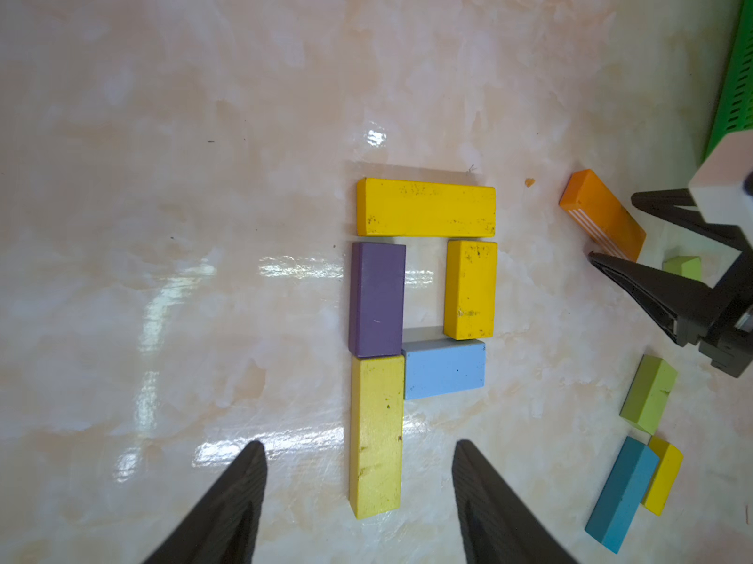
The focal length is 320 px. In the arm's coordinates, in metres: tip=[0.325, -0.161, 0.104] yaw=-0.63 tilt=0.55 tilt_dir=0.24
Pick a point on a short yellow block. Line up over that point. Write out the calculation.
Short yellow block: at (469, 302)
Spot straight below the gripper: (304, 363)
Gap right in the image ≈ 0.102 m
Gap up in the image ≈ 0.030 m
Image right, in the arm's axes = (cos(yaw), sin(yaw)) = (cos(-0.63), sin(-0.63)) = (0.808, -0.589)
Image up, in the arm's axes = (-sin(yaw), cos(yaw)) = (0.589, 0.808)
Move = gap right × image right + gap up × image up = 0.102 × (0.808, -0.589) + 0.030 × (0.589, 0.808) = (0.100, -0.036) m
New position = tip + move = (0.325, -0.161) + (0.100, -0.036) = (0.425, -0.197) m
Distance to move = √(0.100² + (-0.036)²) = 0.106 m
Already lined up (within 0.02 m)? 0.106 ≥ 0.02, so no
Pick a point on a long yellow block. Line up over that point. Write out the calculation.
Long yellow block: at (404, 208)
Spot straight below the gripper: (304, 363)
Gap right in the image ≈ 0.054 m
Gap up in the image ≈ 0.082 m
Image right, in the arm's axes = (cos(yaw), sin(yaw)) = (cos(-0.63), sin(-0.63)) = (0.808, -0.589)
Image up, in the arm's axes = (-sin(yaw), cos(yaw)) = (0.589, 0.808)
Move = gap right × image right + gap up × image up = 0.054 × (0.808, -0.589) + 0.082 × (0.589, 0.808) = (0.092, 0.034) m
New position = tip + move = (0.325, -0.161) + (0.092, 0.034) = (0.417, -0.127) m
Distance to move = √(0.092² + 0.034²) = 0.098 m
Already lined up (within 0.02 m)? 0.098 ≥ 0.02, so no
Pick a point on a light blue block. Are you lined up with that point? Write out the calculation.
Light blue block: at (444, 363)
Spot straight below the gripper: (304, 363)
Gap right in the image ≈ 0.084 m
Gap up in the image ≈ -0.005 m
Image right, in the arm's axes = (cos(yaw), sin(yaw)) = (cos(-0.63), sin(-0.63)) = (0.808, -0.589)
Image up, in the arm's axes = (-sin(yaw), cos(yaw)) = (0.589, 0.808)
Move = gap right × image right + gap up × image up = 0.084 × (0.808, -0.589) + (-0.005) × (0.589, 0.808) = (0.065, -0.054) m
New position = tip + move = (0.325, -0.161) + (0.065, -0.054) = (0.390, -0.215) m
Distance to move = √(0.065² + (-0.054)²) = 0.085 m
Lined up (within 0.02 m)? 0.085 ≥ 0.02, so no
